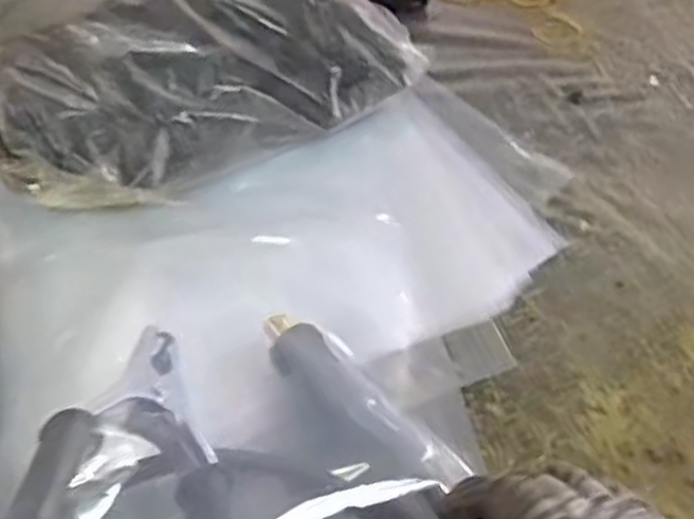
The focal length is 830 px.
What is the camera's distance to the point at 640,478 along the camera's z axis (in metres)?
0.400

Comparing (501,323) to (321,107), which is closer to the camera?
(501,323)

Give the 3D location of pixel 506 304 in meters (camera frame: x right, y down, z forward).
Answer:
(0.090, 0.025, 0.461)

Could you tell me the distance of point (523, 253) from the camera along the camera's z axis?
0.484 m

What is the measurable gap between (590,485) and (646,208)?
23.8 cm

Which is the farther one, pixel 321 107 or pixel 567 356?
pixel 321 107

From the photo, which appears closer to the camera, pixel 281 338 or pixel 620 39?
pixel 281 338

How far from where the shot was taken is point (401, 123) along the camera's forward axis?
0.547m

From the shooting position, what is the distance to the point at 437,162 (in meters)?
0.526

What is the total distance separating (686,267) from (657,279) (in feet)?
0.070

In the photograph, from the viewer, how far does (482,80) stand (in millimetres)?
584

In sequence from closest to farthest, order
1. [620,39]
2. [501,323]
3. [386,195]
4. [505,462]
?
[505,462]
[501,323]
[386,195]
[620,39]

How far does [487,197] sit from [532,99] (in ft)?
0.343

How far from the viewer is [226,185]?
0.505 metres

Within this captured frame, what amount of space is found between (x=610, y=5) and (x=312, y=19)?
0.263m

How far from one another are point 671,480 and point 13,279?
358 millimetres

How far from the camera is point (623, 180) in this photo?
1.709 feet

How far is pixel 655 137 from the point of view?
1.787 feet

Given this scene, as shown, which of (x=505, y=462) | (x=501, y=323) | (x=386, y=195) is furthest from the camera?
(x=386, y=195)

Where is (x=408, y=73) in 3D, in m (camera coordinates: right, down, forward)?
(0.041, -0.122, 0.539)

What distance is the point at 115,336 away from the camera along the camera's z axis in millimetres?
418

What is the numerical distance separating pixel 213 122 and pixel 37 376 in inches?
6.96

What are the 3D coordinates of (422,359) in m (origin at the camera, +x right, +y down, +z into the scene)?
(0.040, 0.052, 0.430)
